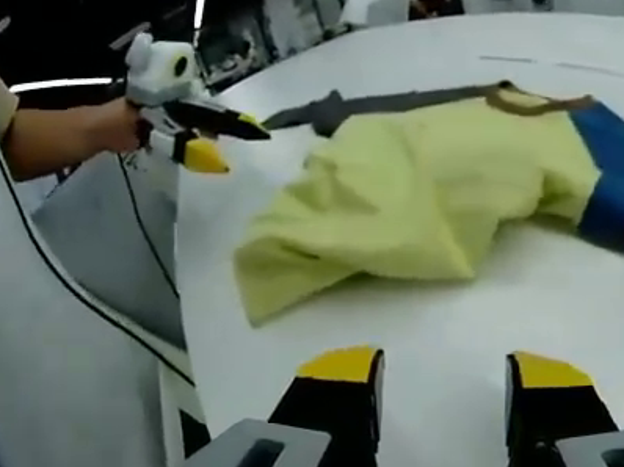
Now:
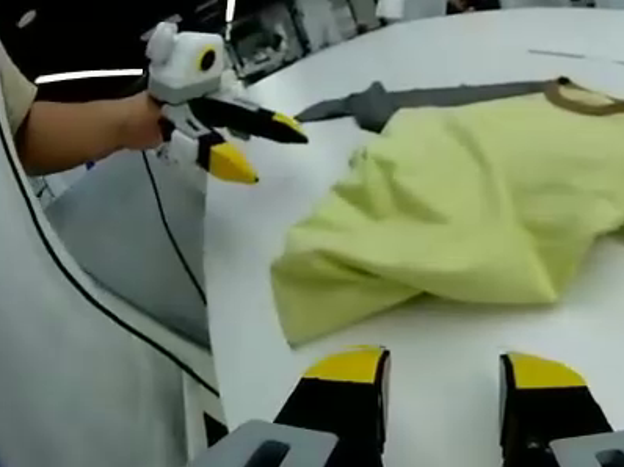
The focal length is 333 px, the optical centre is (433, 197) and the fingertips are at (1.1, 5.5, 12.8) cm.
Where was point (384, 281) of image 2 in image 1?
[327, 264]
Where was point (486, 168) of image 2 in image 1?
[416, 165]
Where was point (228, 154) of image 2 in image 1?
[201, 148]
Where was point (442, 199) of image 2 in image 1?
[375, 193]
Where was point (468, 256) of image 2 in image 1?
[395, 240]
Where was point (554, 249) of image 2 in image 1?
[468, 233]
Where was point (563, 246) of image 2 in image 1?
[476, 230]
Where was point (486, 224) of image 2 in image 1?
[410, 213]
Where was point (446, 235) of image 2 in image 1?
[377, 223]
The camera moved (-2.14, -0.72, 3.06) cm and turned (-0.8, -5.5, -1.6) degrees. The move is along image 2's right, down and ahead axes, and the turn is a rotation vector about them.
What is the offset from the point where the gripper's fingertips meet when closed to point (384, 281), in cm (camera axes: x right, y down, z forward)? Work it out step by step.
In image 1: (327, 264)
Lens distortion: small
Corrected for the turn = (327, 264) rotated by (0.8, 5.5, 1.6) degrees = (360, 255)
Disparity in y = 255 - 281 = -26 px
Pixels from centre = 255 - 197 = 58 px
Depth = (focal length × move down - pixels from centre × move ahead) / disparity = (333 × (-0.72) - 58 × 3.06) / (-26) = (-239.76 - 177.48) / (-26) = -417.24 / (-26) = 16.0 cm
Right of the camera ≈ -2.4 cm
Down from the camera ≈ 4.2 cm
From the fingertips = (right, down, depth) - fingertips = (-2.4, 4.2, 16.0) - (1.1, 5.5, 12.8) = (-3.5, -1.3, 3.2) cm
Would the fingertips close on that exact spot? no
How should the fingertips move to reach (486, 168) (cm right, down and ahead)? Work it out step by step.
In image 1: (416, 165)
Lens distortion: small
Corrected for the turn = (416, 165) rotated by (0.8, 5.5, 1.6) degrees = (449, 160)
Disparity in x = 449 - 486 = -37 px
Pixels from centre = 449 - 433 = 16 px
Depth = (focal length × move right - pixels from centre × move ahead) / disparity = (333 × (-2.14) - 16 × 3.06) / (-37) = (-712.62 - 48.96) / (-37) = -761.58 / (-37) = 20.6 cm
Right of the camera = (x - centre x) × depth / focal length = (486 - 433) × 20.6 / 333 = 3.3 cm
Down from the camera = (y - centre y) × depth / focal length = (168 - 197) × 20.6 / 333 = -1.8 cm
From the fingertips = (right, down, depth) - fingertips = (3.3, -1.8, 20.6) - (1.1, 5.5, 12.8) = (2.2, -7.3, 7.8) cm
Would the fingertips close on that exact spot? no
